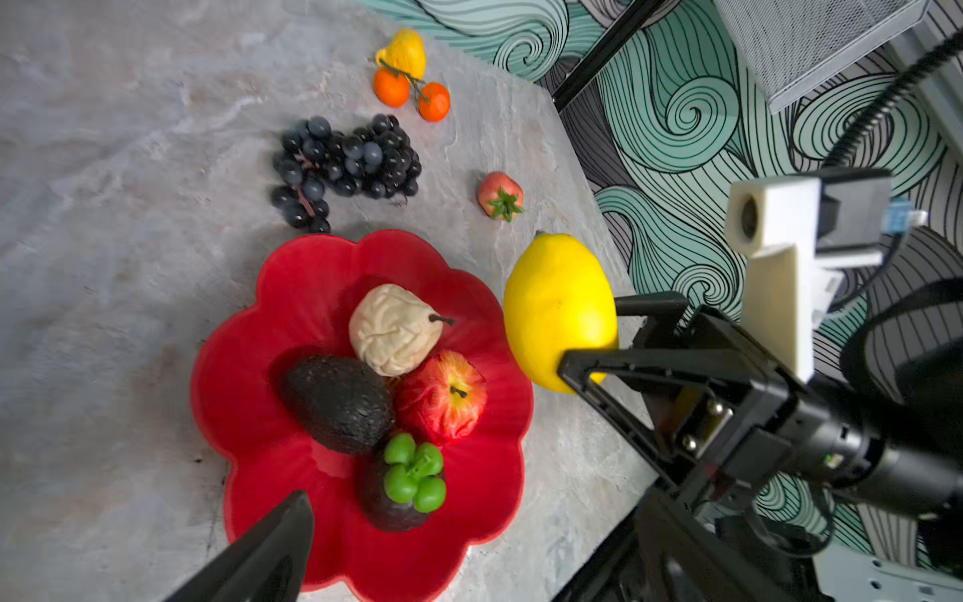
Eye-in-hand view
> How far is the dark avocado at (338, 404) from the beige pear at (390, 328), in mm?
Approximately 59mm
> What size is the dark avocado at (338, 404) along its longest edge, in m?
Approximately 0.078m
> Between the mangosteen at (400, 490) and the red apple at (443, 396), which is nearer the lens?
The mangosteen
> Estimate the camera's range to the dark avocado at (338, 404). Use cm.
Approximately 22.1cm
